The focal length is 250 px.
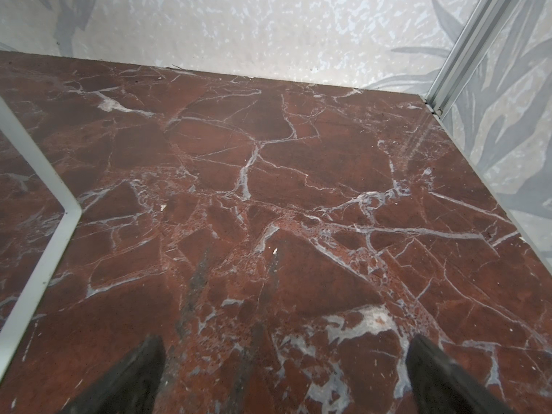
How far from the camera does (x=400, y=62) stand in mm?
401

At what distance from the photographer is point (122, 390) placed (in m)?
0.07

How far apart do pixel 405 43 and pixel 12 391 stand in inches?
21.22

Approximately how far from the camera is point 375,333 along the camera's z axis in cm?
16.9

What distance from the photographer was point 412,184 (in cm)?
26.5

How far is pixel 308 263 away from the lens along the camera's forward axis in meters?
0.20

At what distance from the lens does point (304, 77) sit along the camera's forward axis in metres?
0.42

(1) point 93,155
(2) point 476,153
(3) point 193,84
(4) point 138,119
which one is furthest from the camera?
(2) point 476,153

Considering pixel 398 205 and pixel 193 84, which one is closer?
pixel 398 205

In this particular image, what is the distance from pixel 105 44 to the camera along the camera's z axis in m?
0.37

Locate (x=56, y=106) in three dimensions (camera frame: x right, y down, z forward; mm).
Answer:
(-243, -104, 278)

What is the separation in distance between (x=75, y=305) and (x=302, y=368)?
5.84 inches

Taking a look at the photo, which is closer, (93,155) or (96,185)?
(96,185)

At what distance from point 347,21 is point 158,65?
29.8cm

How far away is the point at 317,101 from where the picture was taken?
34.6 cm

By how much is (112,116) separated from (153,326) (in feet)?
0.75

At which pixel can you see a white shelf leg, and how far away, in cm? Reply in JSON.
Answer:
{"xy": [50, 259], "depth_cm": 17.6}

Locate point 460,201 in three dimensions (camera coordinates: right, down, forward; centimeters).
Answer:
(19.5, -0.5, 25.6)
